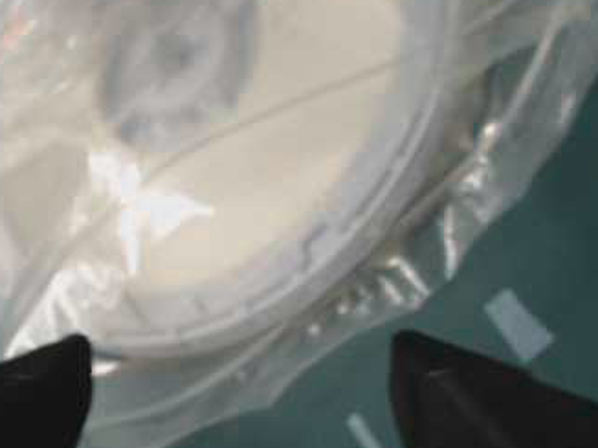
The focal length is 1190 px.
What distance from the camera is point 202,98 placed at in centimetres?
33.8

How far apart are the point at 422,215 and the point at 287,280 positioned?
0.038 m

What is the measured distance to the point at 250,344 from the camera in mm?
306

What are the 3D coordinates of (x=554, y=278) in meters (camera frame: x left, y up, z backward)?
(-0.058, -0.012, -0.272)

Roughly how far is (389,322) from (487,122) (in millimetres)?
54

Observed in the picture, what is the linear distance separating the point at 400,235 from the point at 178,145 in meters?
0.076

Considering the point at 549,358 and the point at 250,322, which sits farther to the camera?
the point at 250,322

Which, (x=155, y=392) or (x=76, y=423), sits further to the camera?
(x=155, y=392)

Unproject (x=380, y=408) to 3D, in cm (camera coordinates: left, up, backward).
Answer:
(-1.9, -4.4, -28.1)

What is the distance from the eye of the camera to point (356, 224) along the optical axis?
11.54 inches

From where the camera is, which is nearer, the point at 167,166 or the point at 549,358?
the point at 549,358

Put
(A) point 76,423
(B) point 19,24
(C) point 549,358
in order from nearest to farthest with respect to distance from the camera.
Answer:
(A) point 76,423
(C) point 549,358
(B) point 19,24

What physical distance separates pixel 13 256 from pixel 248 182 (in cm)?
8.5

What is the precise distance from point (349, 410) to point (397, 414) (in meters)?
0.139

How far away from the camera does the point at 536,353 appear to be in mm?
266

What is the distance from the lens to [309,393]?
0.292m

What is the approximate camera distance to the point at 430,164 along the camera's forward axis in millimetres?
296

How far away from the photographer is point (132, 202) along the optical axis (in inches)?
13.36

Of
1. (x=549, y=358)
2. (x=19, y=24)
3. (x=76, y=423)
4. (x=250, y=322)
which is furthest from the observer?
(x=19, y=24)

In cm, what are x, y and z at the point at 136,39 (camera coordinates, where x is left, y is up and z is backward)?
(4.8, 5.5, -35.8)

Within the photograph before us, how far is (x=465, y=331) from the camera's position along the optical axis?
27.7 cm

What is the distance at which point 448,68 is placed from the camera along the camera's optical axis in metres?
0.298

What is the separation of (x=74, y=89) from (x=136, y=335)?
87 mm
